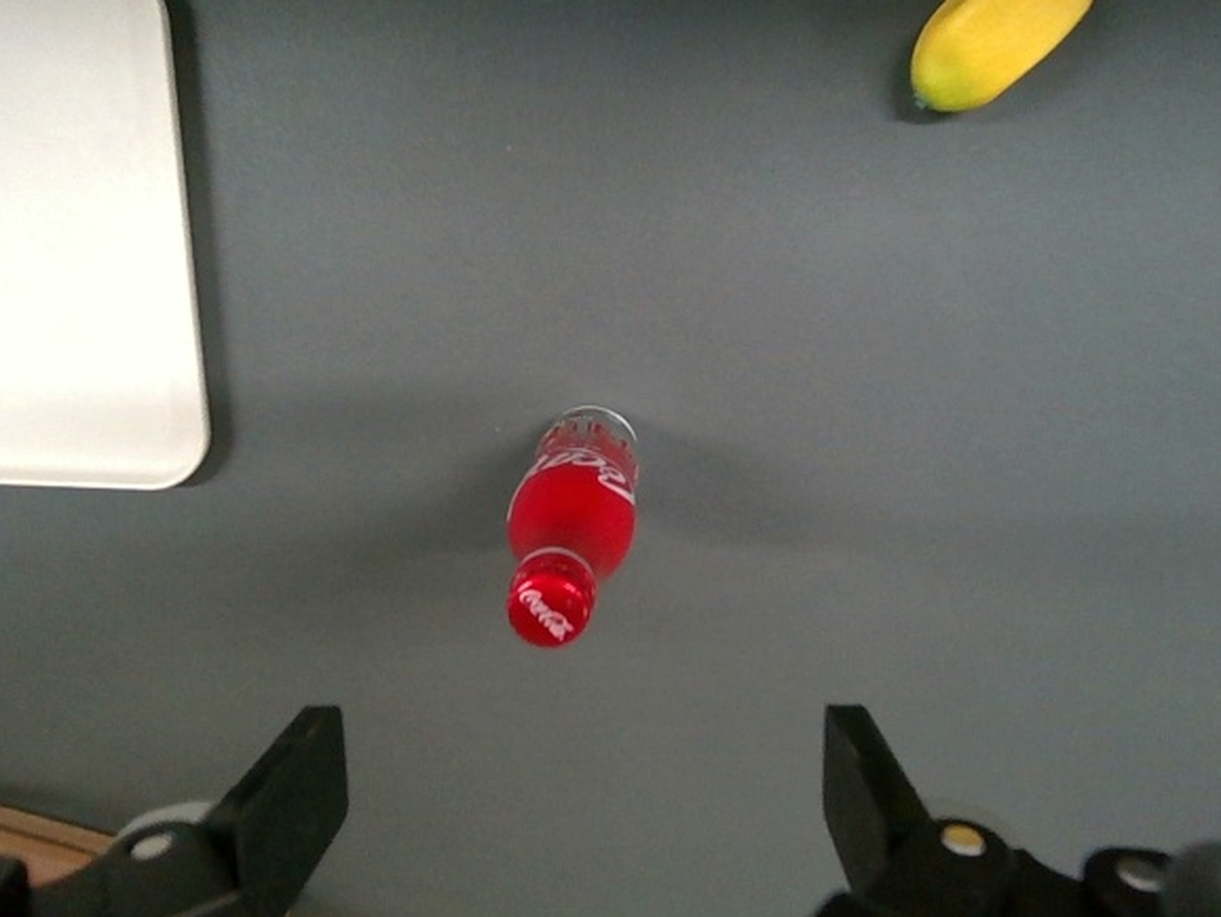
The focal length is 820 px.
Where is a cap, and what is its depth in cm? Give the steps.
Position in the image: (554, 588)
Edge pixels: (542, 644), (561, 549)
Size in the image = √((561 − 542)² + (644 − 549)²) = 97 px
Real size ≈ 3.1 cm
Depth = focal length × real size / size in the image = 820 × 3.1 / 97 = 26.2 cm
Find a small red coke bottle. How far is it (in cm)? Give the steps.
Position in the image: (571, 508)
Edge pixels: (507, 524), (632, 529)
Size in the image = √((632 − 507)² + (529 − 524)²) = 125 px
Real size ≈ 4.9 cm
Depth = focal length × real size / size in the image = 820 × 4.9 / 125 = 32.1 cm
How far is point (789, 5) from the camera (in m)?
0.38
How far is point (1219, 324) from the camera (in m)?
0.41
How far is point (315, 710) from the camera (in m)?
0.14
